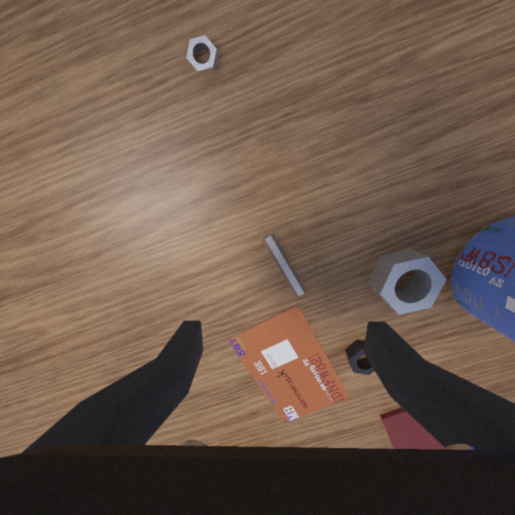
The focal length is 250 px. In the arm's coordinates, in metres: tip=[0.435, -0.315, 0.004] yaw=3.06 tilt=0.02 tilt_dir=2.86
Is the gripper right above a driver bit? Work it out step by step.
Driver bit: at (284, 264)
Going straight down, the gripper lands at: (273, 274)
Gap right in the picture ≈ 0.006 m
Gap up in the picture ≈ 0.009 m
Picture right, in the arm's axes = (cos(yaw), sin(yaw)) = (cos(3.06), sin(3.06)) = (-0.997, 0.082)
Picture up, in the arm's axes = (-sin(yaw), cos(yaw)) = (-0.082, -0.997)
Move = gap right × picture right + gap up × picture up = 0.006 × (-0.997, 0.082) + 0.009 × (-0.082, -0.997) = (-0.007, -0.008) m
Target = tip + move = (0.435, -0.315) + (-0.007, -0.008) = (0.428, -0.323) m
Length of the move = √((-0.007)² + (-0.008)²) = 0.011 m
Lined up (within 0.02 m)? 0.011 < 0.02, so yes
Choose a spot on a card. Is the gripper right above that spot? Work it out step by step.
Card: at (289, 364)
Going straight down, the gripper lands at: (273, 274)
Gap right in the picture ≈ 0.013 m
Gap up in the picture ≈ -0.068 m
Picture right, in the arm's axes = (cos(yaw), sin(yaw)) = (cos(3.06), sin(3.06)) = (-0.997, 0.082)
Picture up, in the arm's axes = (-sin(yaw), cos(yaw)) = (-0.082, -0.997)
Move = gap right × picture right + gap up × picture up = 0.013 × (-0.997, 0.082) + (-0.068) × (-0.082, -0.997) = (-0.007, 0.069) m
Target = tip + move = (0.435, -0.315) + (-0.007, 0.069) = (0.428, -0.246) m
Length of the move = √((-0.007)² + 0.069²) = 0.069 m
Lined up (within 0.02 m)? 0.069 ≥ 0.02, so no
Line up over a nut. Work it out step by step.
Nut: at (354, 354)
Going straight down, the gripper lands at: (273, 274)
Gap right in the picture ≈ 0.053 m
Gap up in the picture ≈ -0.053 m
Picture right, in the arm's axes = (cos(yaw), sin(yaw)) = (cos(3.06), sin(3.06)) = (-0.997, 0.082)
Picture up, in the arm's axes = (-sin(yaw), cos(yaw)) = (-0.082, -0.997)
Move = gap right × picture right + gap up × picture up = 0.053 × (-0.997, 0.082) + (-0.053) × (-0.082, -0.997) = (-0.048, 0.057) m
Target = tip + move = (0.435, -0.315) + (-0.048, 0.057) = (0.387, -0.258) m
Length of the move = √((-0.048)² + 0.057²) = 0.075 m
Lined up before the move (within 0.02 m)? 0.075 ≥ 0.02, so no
